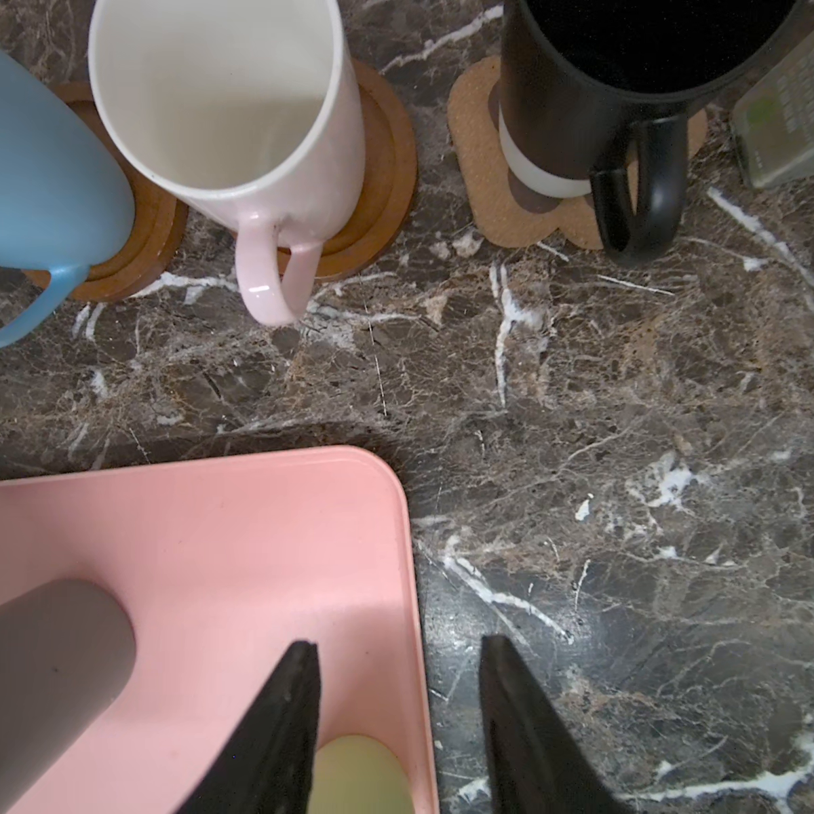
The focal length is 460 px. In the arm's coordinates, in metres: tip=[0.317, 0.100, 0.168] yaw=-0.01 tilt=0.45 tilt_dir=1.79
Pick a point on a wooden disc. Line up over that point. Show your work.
Wooden disc: pixel (367, 235)
Going straight down, the gripper lands at: (427, 493)
Gap right in the image ≈ -0.030 m
Gap up in the image ≈ 0.129 m
Image right, in the arm's axes = (cos(yaw), sin(yaw)) = (cos(-0.01), sin(-0.01)) = (1.000, -0.010)
Image up, in the arm's axes = (-sin(yaw), cos(yaw)) = (0.010, 1.000)
Move = gap right × image right + gap up × image up = -0.030 × (1.000, -0.010) + 0.129 × (0.010, 1.000) = (-0.029, 0.129) m
New position = tip + move = (0.317, 0.100) + (-0.029, 0.129) = (0.288, 0.229) m
Distance to move = √((-0.029)² + 0.129²) = 0.132 m
Lined up before the move (within 0.02 m)? 0.132 ≥ 0.02, so no
